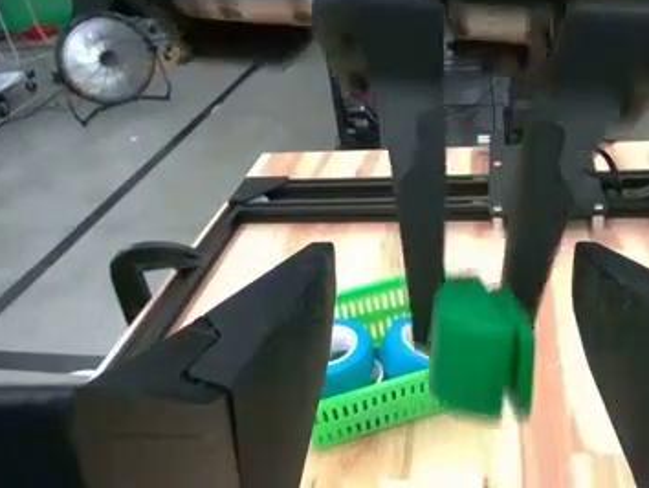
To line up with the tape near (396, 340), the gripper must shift left.
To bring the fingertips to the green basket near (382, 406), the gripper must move 2.6 cm to the left, 24.9 cm down and 23.9 cm forward.
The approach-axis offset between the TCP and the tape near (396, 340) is 28.4 cm.
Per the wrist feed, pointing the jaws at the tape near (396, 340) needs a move down.
